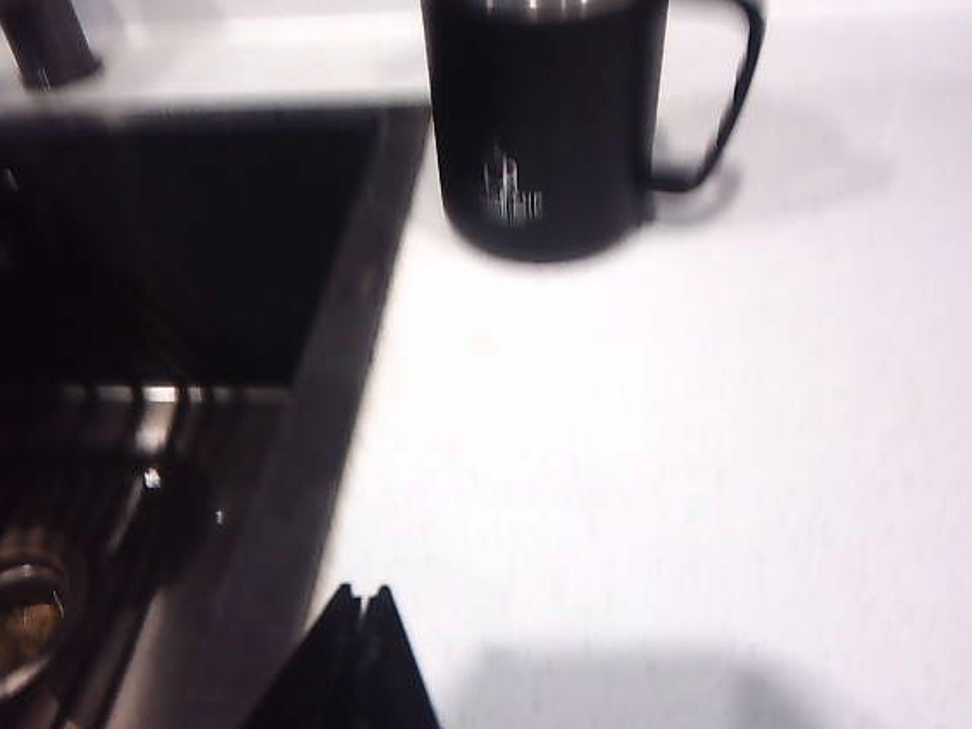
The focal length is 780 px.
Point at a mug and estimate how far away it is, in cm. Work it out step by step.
Position in the image: (548, 92)
Edges: (429, 82), (752, 82)
Apparent span = 752 - 429 = 323 px
Real span: about 11.0 cm
Depth = focal length * real span / apparent span = 780 * 11.0 / 323 = 26.6 cm
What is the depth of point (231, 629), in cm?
19.8
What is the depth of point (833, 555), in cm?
20.3
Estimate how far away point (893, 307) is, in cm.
26.9
